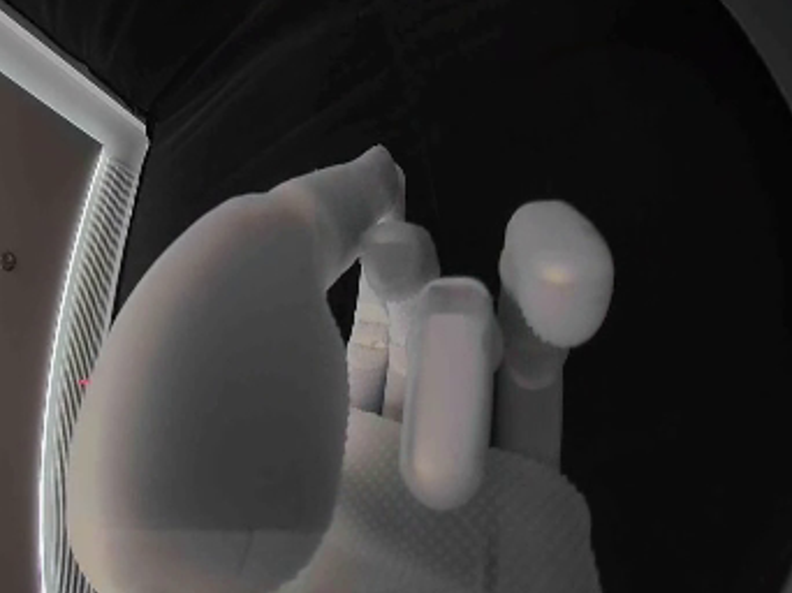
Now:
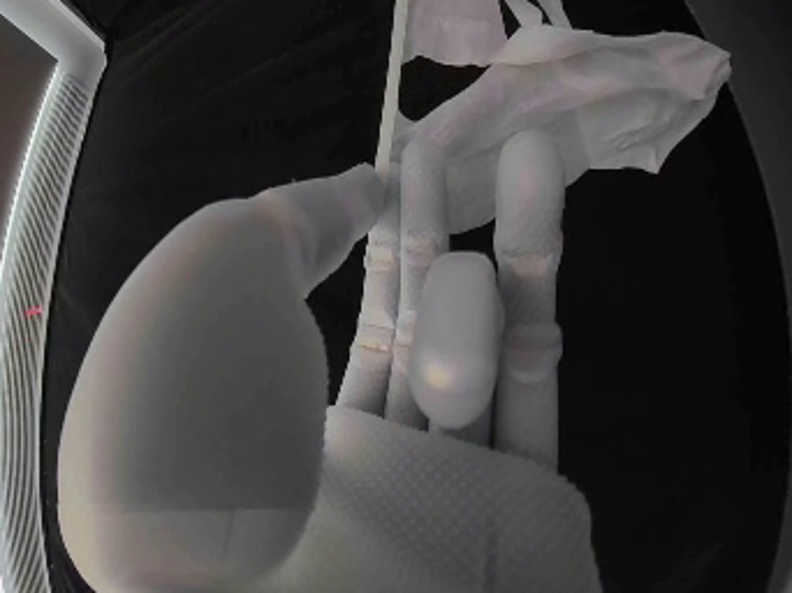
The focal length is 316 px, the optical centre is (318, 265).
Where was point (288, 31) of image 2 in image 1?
[318, 92]
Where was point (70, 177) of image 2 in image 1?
[120, 254]
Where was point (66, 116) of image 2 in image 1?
[113, 197]
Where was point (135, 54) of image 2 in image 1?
[175, 133]
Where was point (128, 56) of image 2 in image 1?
[169, 136]
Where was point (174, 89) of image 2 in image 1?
[215, 162]
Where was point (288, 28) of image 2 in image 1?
[318, 90]
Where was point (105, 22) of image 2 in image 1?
[145, 106]
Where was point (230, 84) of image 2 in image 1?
[267, 151]
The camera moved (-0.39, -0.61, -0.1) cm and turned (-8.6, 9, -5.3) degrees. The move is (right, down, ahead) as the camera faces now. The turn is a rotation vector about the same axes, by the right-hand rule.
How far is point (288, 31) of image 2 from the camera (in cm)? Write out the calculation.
Match in image 1: (318, 92)
Lens distortion: too large to triangulate
Estimated depth ≈ 68.3 cm
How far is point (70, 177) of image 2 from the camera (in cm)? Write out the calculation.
Match in image 1: (120, 254)
Lens distortion: too large to triangulate
Estimated depth ≈ 110.5 cm
